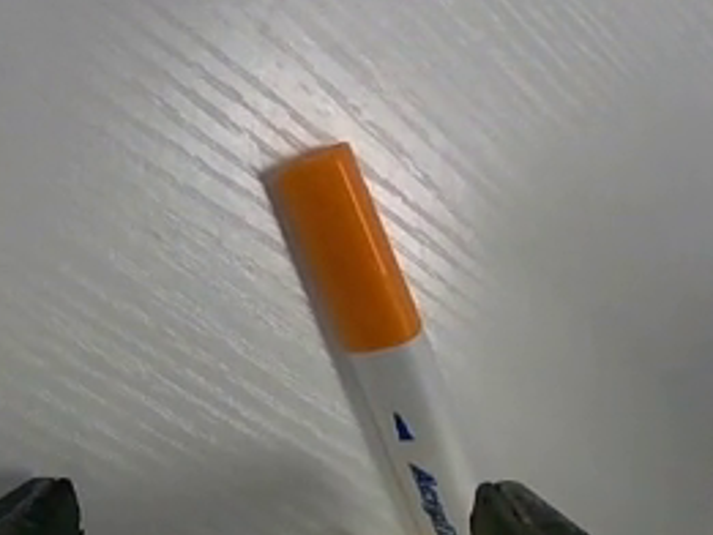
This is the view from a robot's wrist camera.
Please tell me the depth of the surface at column 400, row 12 as seen from the camera. A rough figure will do. Reply in plain English.
Answer:
Looks like 17 centimeters.
From where this photo was taken, how far away is the surface at column 449, row 225? A rough figure will do. Reply in plain English.
Answer:
Its depth is about 18 centimeters.
Is it the surface at column 506, row 282 or the surface at column 127, row 337 that's farther from the camera? Reply in plain English.
Answer:
The surface at column 506, row 282 sits farther back.
Compute the depth of the surface at column 208, row 181 in camera coordinates. A rough figure will do. Reply in plain English.
Answer:
Roughly 16 centimeters from the viewpoint.
The surface at column 673, row 519 is how far from the camera? A rough figure will do. Reply in plain English.
Answer:
20 centimeters, roughly.
